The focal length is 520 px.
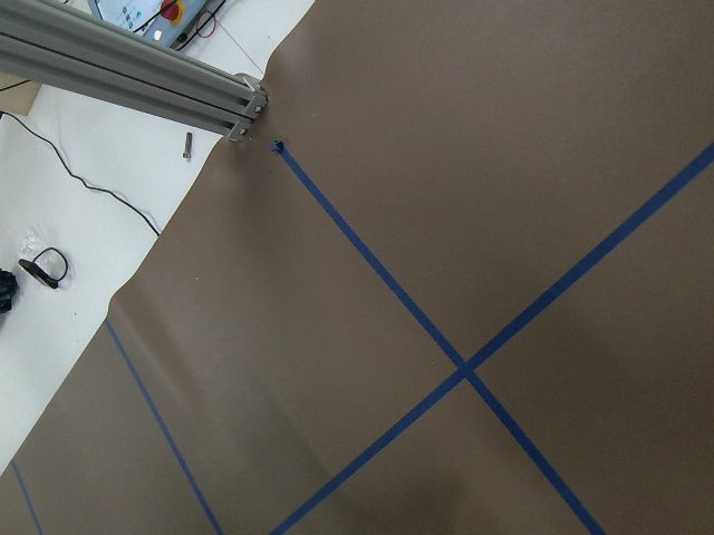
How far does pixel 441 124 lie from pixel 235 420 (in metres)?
0.42

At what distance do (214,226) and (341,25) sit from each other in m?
0.28

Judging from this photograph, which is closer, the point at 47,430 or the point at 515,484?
the point at 515,484

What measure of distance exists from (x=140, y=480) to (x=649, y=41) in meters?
0.80

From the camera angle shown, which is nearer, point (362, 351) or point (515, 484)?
point (515, 484)

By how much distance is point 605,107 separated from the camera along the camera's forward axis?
417mm

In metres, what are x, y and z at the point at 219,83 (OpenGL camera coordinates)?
(-0.146, 0.192, -0.540)

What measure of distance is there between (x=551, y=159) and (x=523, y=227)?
2.43 inches

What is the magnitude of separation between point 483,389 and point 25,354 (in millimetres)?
1054

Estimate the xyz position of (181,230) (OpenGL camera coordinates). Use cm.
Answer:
(-23.6, 4.8, -68.8)

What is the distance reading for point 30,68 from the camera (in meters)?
0.42

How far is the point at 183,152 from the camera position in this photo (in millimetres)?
840

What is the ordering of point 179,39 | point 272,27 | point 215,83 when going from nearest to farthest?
point 215,83
point 272,27
point 179,39

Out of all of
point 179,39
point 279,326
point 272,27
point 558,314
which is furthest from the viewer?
point 179,39

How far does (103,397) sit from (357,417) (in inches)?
18.02

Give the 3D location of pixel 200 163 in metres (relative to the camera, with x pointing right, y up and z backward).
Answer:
(-0.251, 0.163, -0.821)

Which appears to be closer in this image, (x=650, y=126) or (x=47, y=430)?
(x=650, y=126)

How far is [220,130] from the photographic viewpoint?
23.27 inches

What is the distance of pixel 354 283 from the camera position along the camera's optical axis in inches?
21.43

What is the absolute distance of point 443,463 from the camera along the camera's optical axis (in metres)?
0.49

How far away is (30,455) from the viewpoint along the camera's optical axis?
0.90 metres

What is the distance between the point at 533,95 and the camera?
447 millimetres

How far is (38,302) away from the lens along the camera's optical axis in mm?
1080
